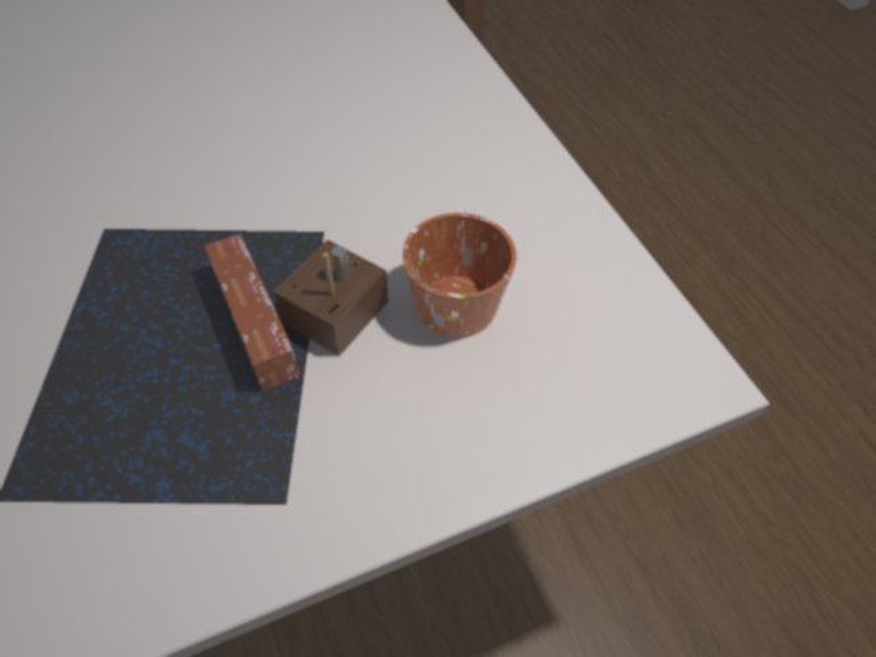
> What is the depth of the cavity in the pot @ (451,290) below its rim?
~8 centimetres.
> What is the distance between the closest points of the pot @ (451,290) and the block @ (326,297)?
~2 centimetres.
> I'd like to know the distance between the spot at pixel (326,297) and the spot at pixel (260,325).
~7 centimetres.
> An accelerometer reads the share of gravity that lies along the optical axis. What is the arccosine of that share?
~36°.
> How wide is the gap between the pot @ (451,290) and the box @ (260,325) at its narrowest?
~13 centimetres.
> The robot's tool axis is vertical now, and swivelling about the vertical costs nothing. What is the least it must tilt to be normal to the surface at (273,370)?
~90°.
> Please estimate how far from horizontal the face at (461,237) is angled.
~81°.
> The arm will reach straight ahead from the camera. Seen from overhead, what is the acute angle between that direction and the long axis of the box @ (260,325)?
~27°.
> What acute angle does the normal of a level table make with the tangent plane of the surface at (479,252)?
~9°.
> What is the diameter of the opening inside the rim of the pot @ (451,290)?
~11 centimetres.
